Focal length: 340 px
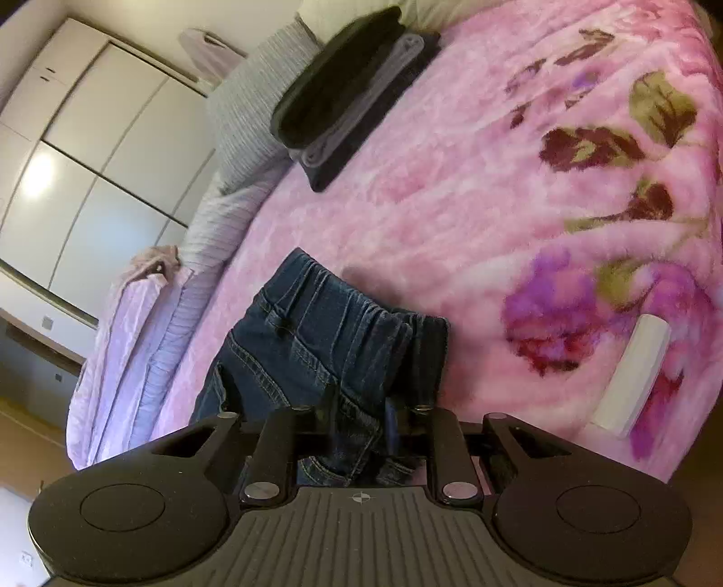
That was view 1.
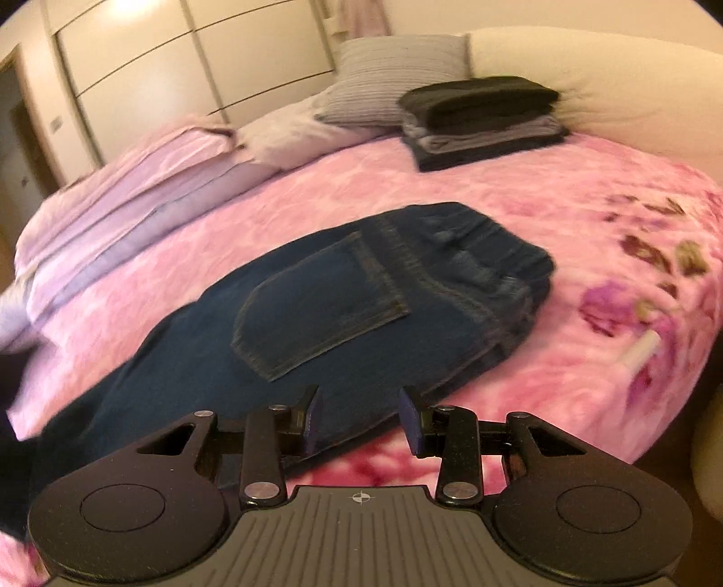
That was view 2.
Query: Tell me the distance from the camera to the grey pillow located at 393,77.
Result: 61.9 centimetres
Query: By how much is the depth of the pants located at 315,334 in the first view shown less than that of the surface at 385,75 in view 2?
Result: 44.7 centimetres
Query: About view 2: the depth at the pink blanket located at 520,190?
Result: 41.0 centimetres
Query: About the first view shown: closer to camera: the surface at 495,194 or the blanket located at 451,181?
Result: the surface at 495,194
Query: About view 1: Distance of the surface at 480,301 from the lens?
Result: 16.9 centimetres
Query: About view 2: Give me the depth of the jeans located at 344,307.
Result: 25.3 centimetres
